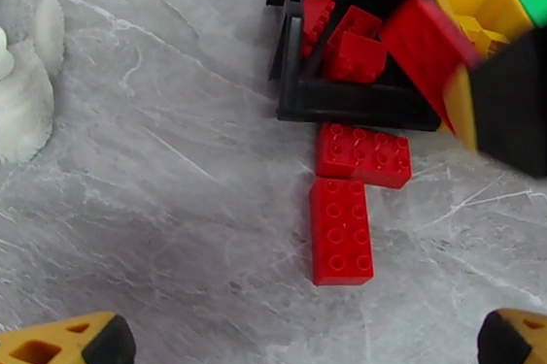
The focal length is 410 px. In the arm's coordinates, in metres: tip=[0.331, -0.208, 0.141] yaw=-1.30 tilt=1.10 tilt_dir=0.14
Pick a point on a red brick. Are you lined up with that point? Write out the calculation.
Red brick: pixel (424, 49)
Going straight down, the gripper lands at: (247, 362)
Offset right in the picture ≈ 0.062 m
Offset up in the picture ≈ 0.135 m
Picture right, in the arm's axes = (cos(yaw), sin(yaw)) = (cos(-1.30), sin(-1.30)) = (0.267, -0.964)
Picture up, in the arm's axes = (-sin(yaw), cos(yaw)) = (0.964, 0.267)
Move = offset right * picture right + offset up * picture up = 0.062 * (0.267, -0.964) + 0.135 * (0.964, 0.267) = (0.147, -0.024) m
Target = tip + move = (0.331, -0.208) + (0.147, -0.024) = (0.478, -0.232) m
Distance to move = sqrt(0.147^2 + (-0.024)^2) = 0.149 m
Lined up (within 0.02 m)? 0.149 >= 0.02, so no
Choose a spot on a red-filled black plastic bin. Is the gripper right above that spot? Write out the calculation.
Red-filled black plastic bin: pixel (348, 104)
Going straight down, the gripper lands at: (247, 362)
Offset right in the picture ≈ 0.052 m
Offset up in the picture ≈ 0.160 m
Picture right, in the arm's axes = (cos(yaw), sin(yaw)) = (cos(-1.30), sin(-1.30)) = (0.267, -0.964)
Picture up, in the arm's axes = (-sin(yaw), cos(yaw)) = (0.964, 0.267)
Move = offset right * picture right + offset up * picture up = 0.052 * (0.267, -0.964) + 0.160 * (0.964, 0.267) = (0.168, -0.007) m
Target = tip + move = (0.331, -0.208) + (0.168, -0.007) = (0.499, -0.215) m
Distance to move = sqrt(0.168^2 + (-0.007)^2) = 0.168 m
Lined up (within 0.02 m)? 0.168 >= 0.02, so no
